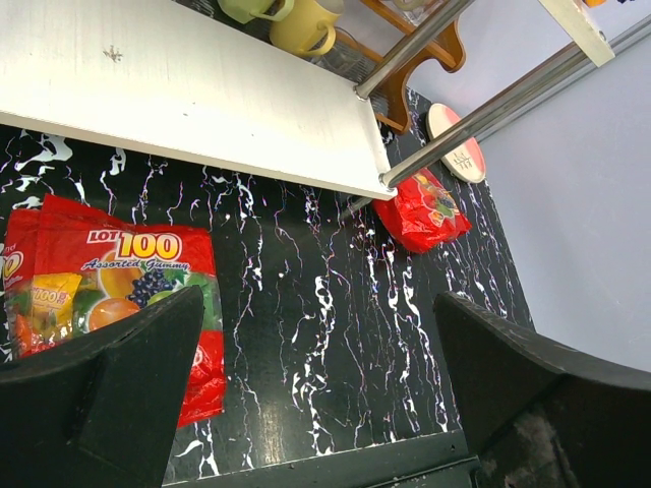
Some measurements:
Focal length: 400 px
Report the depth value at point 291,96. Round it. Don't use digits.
Twenty inches

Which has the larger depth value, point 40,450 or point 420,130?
Point 420,130

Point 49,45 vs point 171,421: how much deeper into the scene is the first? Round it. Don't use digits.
Eight inches

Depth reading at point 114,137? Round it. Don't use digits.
Thirteen inches

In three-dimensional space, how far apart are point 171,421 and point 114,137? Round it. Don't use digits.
Eleven inches

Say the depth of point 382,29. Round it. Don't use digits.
Twenty-nine inches

